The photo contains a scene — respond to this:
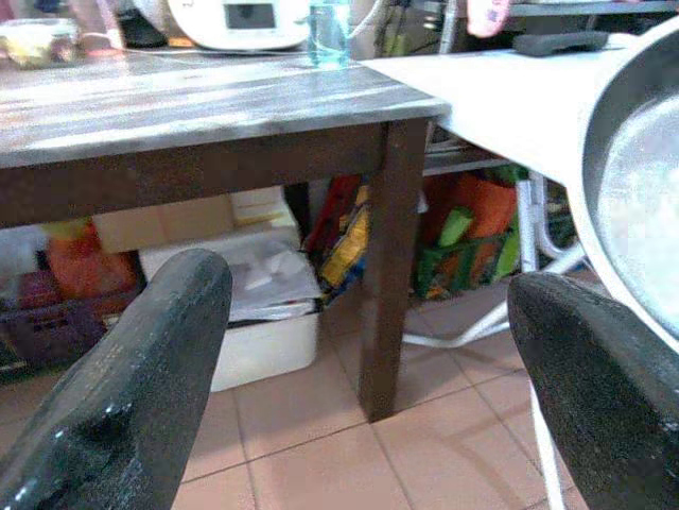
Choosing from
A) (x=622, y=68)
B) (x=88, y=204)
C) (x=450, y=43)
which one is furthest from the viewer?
(x=450, y=43)

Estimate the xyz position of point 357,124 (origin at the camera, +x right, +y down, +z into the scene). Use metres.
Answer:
(0.020, -0.161, 0.537)

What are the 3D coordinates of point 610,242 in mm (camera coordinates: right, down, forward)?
(99, -4, 156)

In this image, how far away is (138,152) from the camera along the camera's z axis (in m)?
0.46

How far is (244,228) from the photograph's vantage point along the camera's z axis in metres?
1.06

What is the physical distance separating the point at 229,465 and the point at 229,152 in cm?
66.3

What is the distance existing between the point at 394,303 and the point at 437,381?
1.218ft

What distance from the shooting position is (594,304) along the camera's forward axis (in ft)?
0.26

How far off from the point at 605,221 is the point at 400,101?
16.48 inches

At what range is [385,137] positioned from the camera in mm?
560

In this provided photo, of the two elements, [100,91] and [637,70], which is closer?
[637,70]

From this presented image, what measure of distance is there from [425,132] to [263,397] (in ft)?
2.31

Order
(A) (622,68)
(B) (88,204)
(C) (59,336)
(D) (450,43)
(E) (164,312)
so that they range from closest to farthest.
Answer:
1. (E) (164,312)
2. (A) (622,68)
3. (B) (88,204)
4. (D) (450,43)
5. (C) (59,336)

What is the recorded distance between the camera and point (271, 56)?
0.76 meters

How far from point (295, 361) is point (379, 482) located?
0.33 metres

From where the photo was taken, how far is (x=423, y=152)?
1.928 feet

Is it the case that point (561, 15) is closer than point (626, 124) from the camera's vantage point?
No

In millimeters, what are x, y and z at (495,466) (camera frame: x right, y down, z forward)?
(311, 428, 857)

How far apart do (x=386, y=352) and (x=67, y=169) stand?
60.0cm

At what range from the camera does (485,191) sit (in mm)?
1064

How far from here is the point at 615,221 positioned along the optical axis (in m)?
0.16

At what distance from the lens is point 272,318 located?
895 millimetres

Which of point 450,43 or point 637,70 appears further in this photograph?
point 450,43
